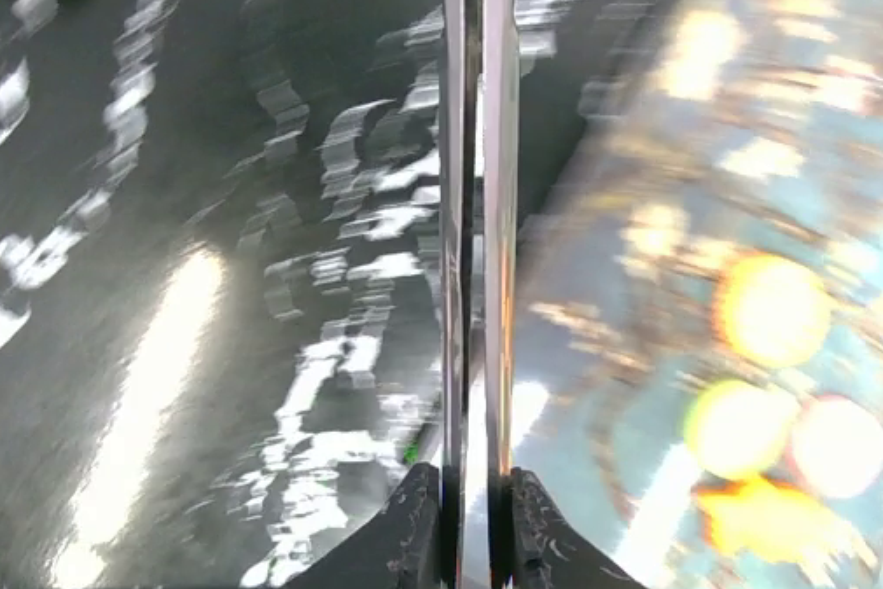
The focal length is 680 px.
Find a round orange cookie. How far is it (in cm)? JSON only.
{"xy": [773, 303], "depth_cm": 31.4}
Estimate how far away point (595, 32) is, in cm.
28.2
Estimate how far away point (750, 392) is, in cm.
31.1
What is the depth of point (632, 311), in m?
0.300
